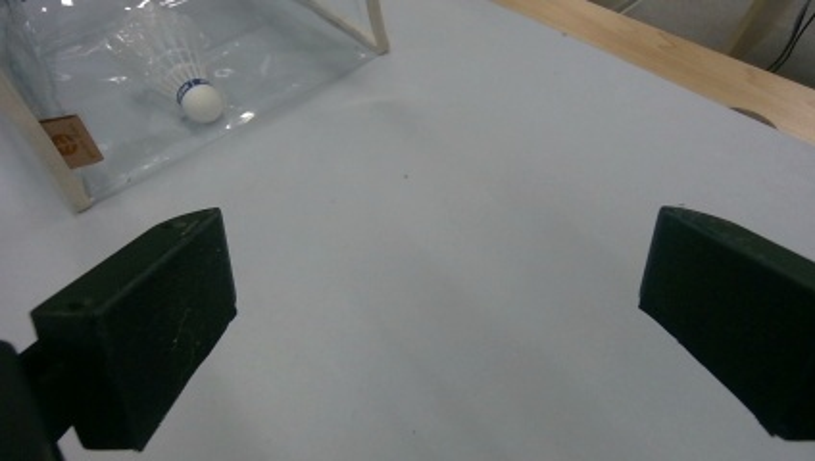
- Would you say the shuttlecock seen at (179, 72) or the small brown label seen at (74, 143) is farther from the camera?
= shuttlecock
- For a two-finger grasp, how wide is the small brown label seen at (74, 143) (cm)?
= 1.7
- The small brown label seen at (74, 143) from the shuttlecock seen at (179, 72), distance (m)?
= 0.115
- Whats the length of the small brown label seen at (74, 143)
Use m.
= 0.028
